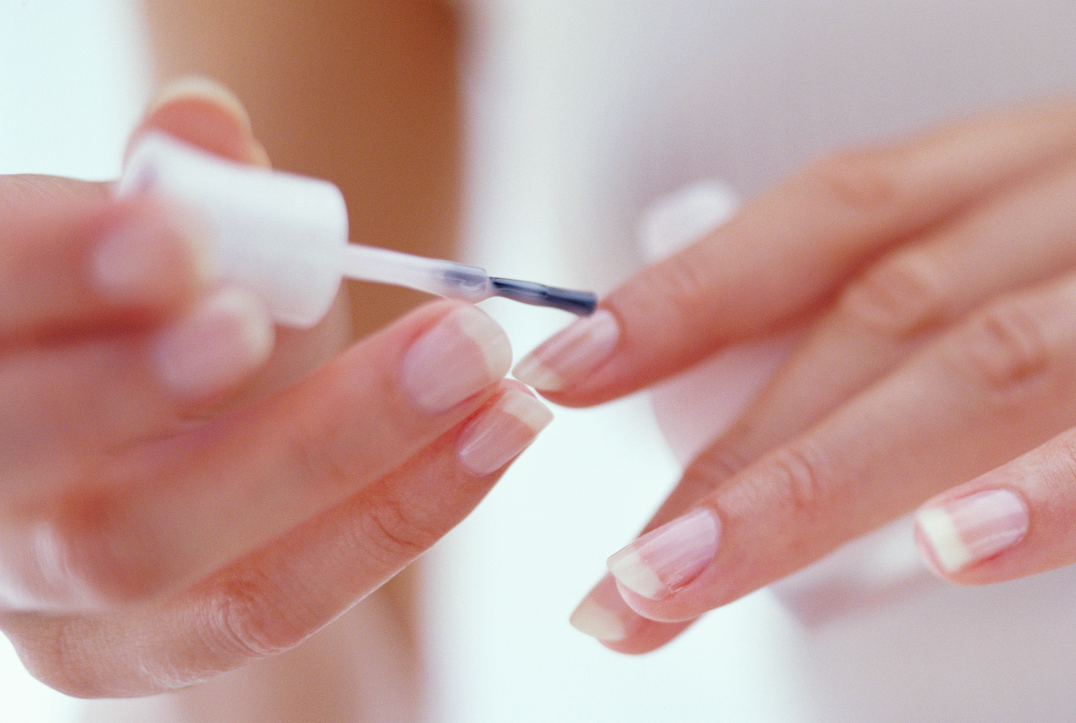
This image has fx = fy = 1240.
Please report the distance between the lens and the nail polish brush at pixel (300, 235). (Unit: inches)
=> Approx. 6.4 inches.
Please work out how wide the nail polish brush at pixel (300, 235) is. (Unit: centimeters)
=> Approx. 1.9 centimeters.
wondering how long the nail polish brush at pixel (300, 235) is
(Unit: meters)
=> Approx. 0.064 meters.
